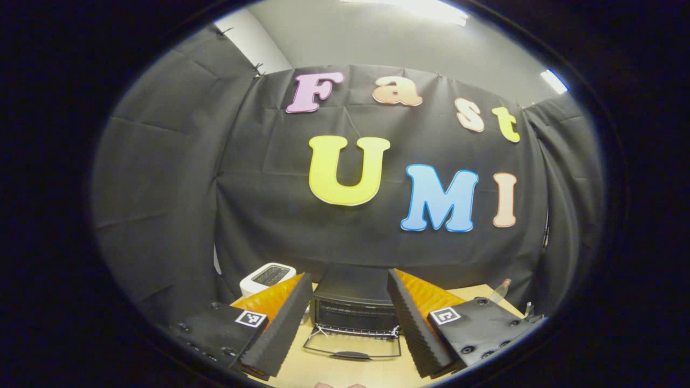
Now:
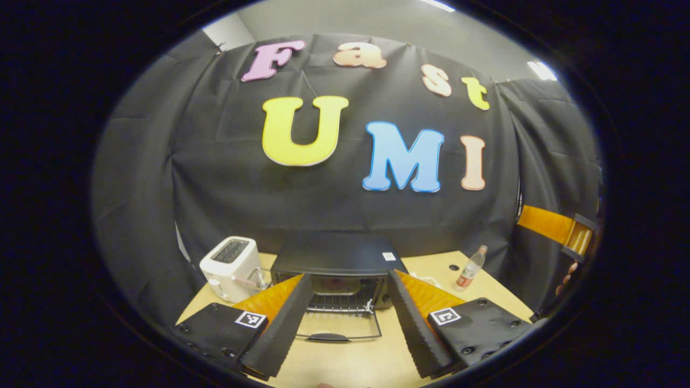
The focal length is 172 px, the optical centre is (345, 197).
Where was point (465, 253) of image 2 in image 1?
[491, 285]
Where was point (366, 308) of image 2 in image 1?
[392, 333]
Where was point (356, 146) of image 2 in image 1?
[397, 188]
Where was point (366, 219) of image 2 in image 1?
[402, 256]
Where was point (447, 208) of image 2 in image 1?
[478, 246]
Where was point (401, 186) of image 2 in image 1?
[436, 227]
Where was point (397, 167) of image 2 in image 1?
[434, 209]
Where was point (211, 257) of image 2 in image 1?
[251, 279]
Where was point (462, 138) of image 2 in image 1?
[495, 176]
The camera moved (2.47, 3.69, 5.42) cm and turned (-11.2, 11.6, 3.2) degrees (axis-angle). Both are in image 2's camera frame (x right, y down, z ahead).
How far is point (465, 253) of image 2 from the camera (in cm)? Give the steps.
In image 1: (491, 285)
Lens distortion: too large to triangulate
Depth by eye: about 81.4 cm
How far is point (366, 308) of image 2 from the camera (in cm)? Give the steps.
In image 1: (392, 333)
Lens distortion: too large to triangulate
Depth by eye: about 39.8 cm
